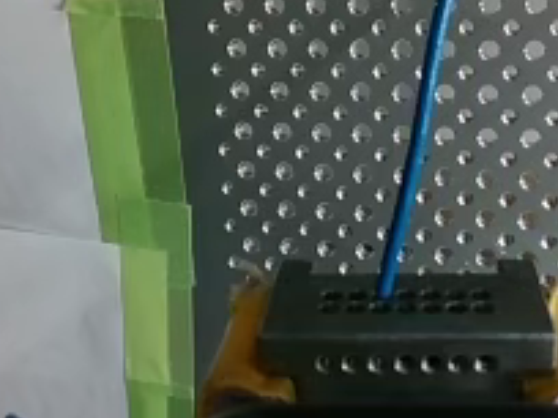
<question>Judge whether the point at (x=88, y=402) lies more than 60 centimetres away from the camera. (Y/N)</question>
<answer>N</answer>
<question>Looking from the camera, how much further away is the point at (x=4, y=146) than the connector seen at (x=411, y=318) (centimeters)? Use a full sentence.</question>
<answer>Along the optical axis, the point at (x=4, y=146) lies beyond the connector seen at (x=411, y=318) by 34.3 centimetres.</answer>
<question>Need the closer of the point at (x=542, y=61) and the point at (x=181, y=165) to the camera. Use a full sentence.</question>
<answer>Of the point at (x=542, y=61) and the point at (x=181, y=165), the one in front from the camera's view is the point at (x=542, y=61).</answer>
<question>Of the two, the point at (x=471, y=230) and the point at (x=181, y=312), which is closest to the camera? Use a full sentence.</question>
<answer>From the camera's viewpoint, the closer of the point at (x=471, y=230) and the point at (x=181, y=312) is the point at (x=471, y=230).</answer>
